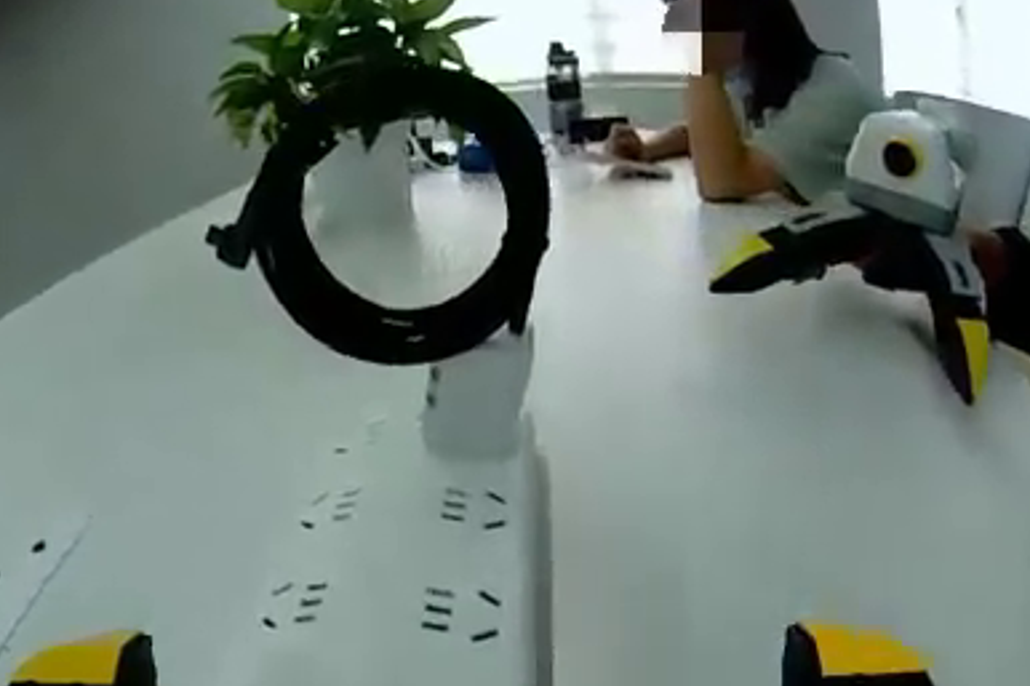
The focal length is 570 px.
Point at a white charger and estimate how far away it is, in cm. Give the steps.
Position in the image: (478, 391)
Opposite edges: (425, 396), (524, 396)
Span in the image = 524 - 425 = 99 px
Real span ≈ 3.6 cm
Distance = focal length · real span / span in the image = 570 · 3.6 / 99 = 20.7 cm
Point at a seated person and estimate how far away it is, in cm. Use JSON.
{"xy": [767, 81], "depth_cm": 63.8}
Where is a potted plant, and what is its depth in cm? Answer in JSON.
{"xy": [356, 30], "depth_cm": 61.9}
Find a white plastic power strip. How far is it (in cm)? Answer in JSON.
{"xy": [393, 681], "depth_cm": 12.7}
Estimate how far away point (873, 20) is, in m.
1.434
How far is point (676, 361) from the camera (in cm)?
31.5
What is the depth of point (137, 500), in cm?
25.8
